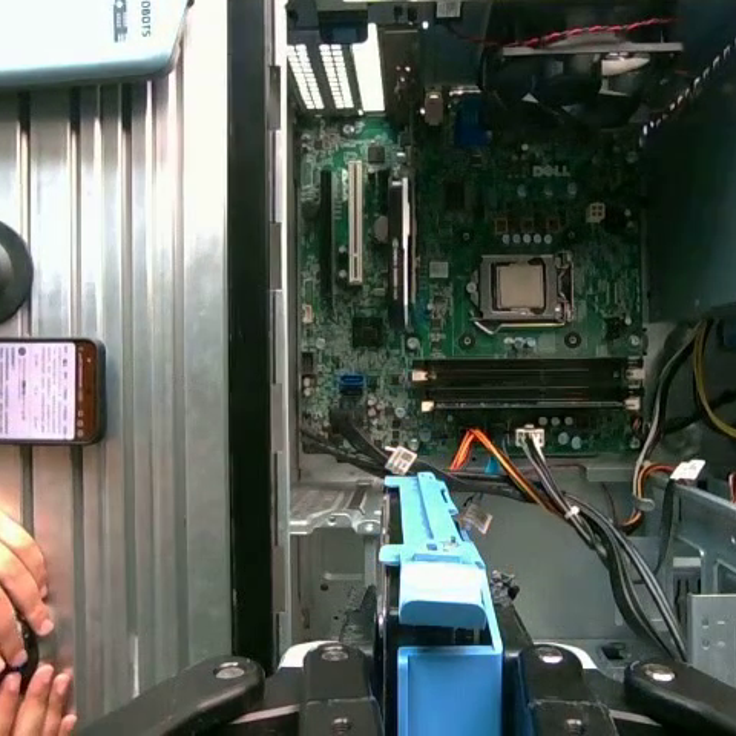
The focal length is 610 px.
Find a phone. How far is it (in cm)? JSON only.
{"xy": [19, 390], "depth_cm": 44.7}
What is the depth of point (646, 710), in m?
0.104
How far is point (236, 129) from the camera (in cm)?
28.0
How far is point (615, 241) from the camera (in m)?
0.431
